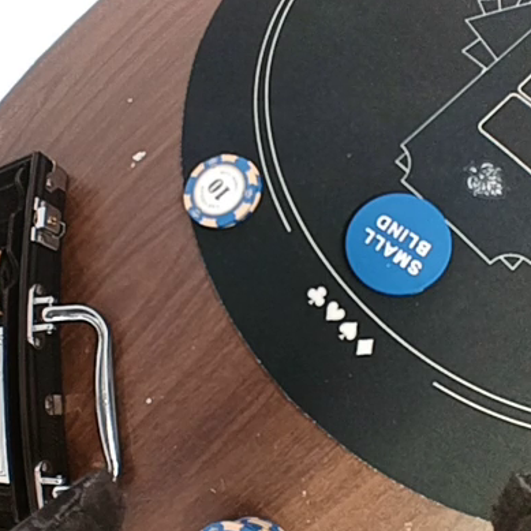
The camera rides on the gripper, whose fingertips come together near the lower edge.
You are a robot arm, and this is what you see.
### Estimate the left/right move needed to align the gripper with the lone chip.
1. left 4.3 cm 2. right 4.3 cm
1

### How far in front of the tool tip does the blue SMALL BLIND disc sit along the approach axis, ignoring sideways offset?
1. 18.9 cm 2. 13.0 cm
2

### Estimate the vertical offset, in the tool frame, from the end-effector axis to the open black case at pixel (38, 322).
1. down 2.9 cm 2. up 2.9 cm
1

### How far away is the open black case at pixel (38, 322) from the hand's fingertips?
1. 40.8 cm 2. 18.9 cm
2

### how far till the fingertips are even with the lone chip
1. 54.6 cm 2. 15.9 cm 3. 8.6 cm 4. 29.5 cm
2

